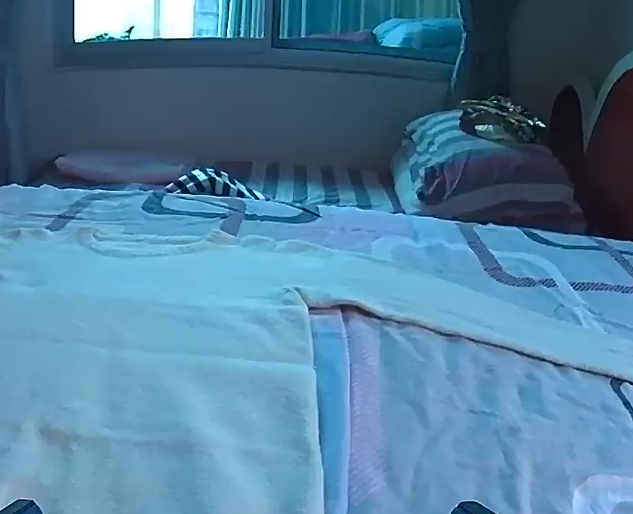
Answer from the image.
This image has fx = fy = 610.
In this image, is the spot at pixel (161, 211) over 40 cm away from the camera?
Yes.
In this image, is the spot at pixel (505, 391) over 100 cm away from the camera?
No.
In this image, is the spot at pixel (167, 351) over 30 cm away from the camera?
Yes.
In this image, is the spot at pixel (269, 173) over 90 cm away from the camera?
Yes.
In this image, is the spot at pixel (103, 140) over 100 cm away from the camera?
Yes.
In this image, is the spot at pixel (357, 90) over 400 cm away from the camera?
No.
